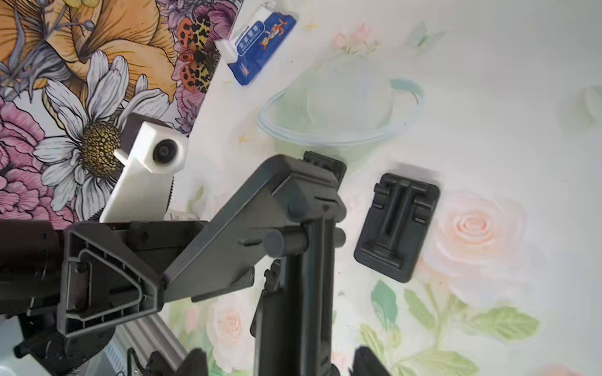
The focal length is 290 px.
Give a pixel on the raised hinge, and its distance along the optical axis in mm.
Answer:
[285,242], 123 mm

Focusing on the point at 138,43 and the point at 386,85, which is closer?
the point at 386,85

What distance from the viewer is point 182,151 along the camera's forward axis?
0.741ft

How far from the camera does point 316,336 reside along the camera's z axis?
0.131m

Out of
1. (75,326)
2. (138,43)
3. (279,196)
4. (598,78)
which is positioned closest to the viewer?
(279,196)

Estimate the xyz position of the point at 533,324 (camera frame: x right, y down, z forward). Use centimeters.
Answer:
(22.0, 12.2, 29.4)

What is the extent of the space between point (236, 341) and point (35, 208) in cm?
41.8

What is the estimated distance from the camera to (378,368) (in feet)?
0.254

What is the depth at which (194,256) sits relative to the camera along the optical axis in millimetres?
144

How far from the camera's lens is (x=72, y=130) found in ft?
1.594

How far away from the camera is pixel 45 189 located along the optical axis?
1.577 feet

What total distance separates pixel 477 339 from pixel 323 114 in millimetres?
326

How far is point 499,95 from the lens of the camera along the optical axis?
34.8cm

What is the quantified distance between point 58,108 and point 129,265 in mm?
472

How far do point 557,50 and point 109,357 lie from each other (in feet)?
2.908

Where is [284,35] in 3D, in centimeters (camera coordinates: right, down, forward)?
(-3.2, -25.4, 52.2)

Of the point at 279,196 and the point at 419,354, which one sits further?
the point at 419,354

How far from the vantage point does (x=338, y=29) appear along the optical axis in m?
0.473
